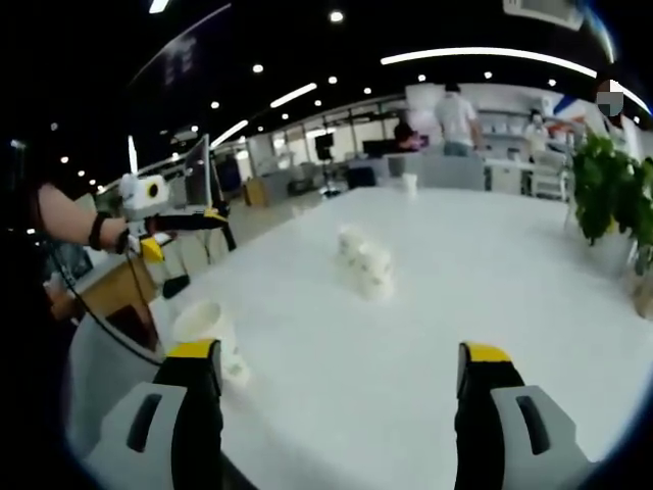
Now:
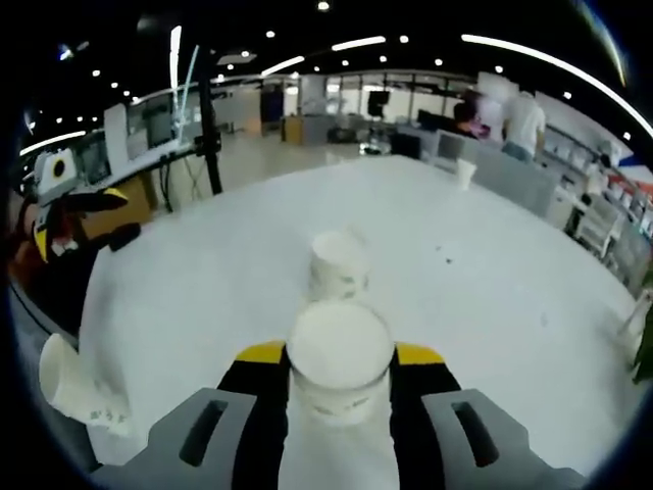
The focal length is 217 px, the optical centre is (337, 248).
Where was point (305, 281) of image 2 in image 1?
[335, 264]
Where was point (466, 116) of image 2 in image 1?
[405, 134]
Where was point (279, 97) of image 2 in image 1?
[232, 165]
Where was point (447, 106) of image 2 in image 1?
[386, 129]
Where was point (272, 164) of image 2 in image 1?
[246, 229]
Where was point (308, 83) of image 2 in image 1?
[256, 144]
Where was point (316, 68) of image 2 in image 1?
[260, 128]
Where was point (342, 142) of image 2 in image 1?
[302, 192]
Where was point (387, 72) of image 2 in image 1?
[324, 115]
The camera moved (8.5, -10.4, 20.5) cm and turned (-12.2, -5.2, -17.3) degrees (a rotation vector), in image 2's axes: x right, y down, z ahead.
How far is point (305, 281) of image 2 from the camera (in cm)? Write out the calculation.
In image 1: (335, 264)
Lens distortion: small
Without the rotation = (335, 264) rotated by (12.2, 5.2, 17.3) degrees = (357, 220)
Disparity in y = 220 - 281 = -61 px
Pixels from centre = 220 - 248 = -28 px
Depth = (focal length * move down - pixels from centre * move ahead) / disparity = (217 * (-10.4) - (-28) * 20.5) / (-61) = (-2256.8 - (-574)) / (-61) = -1682.8 / (-61) = 27.6 cm
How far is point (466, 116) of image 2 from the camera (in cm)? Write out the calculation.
In image 1: (405, 134)
Lens distortion: too large to triangulate
Estimated depth ~ 142.4 cm
